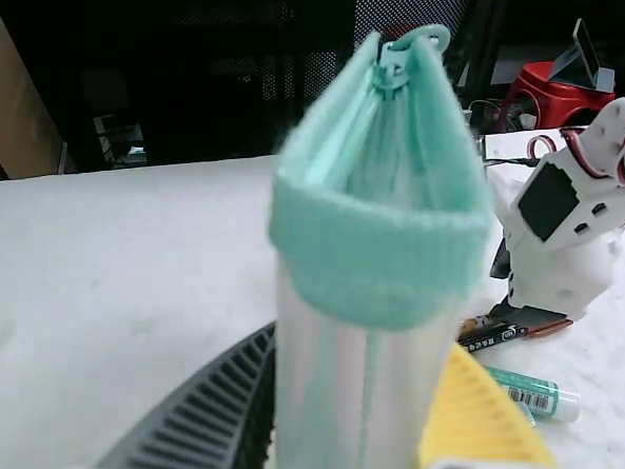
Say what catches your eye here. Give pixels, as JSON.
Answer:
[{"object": "clear pouch", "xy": [375, 247]}]

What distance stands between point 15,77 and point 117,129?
1.042 ft

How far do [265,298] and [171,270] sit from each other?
76 mm

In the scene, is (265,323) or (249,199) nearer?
(265,323)

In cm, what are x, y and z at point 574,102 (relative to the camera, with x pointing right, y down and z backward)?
(74.5, -37.4, -134.5)

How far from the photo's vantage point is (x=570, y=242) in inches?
9.71

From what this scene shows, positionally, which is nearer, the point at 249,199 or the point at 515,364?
the point at 515,364

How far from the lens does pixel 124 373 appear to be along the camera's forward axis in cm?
28.7

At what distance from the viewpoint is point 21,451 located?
24.9cm

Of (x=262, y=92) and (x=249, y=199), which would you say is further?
(x=262, y=92)

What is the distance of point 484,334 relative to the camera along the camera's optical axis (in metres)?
0.313

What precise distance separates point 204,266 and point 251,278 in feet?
0.125

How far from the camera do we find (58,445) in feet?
0.829

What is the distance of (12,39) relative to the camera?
109.5 cm

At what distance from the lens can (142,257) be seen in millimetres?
364

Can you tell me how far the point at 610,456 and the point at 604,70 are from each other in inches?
56.42

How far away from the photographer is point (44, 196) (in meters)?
0.418

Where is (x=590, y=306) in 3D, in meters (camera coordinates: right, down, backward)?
(0.200, 0.051, -0.340)
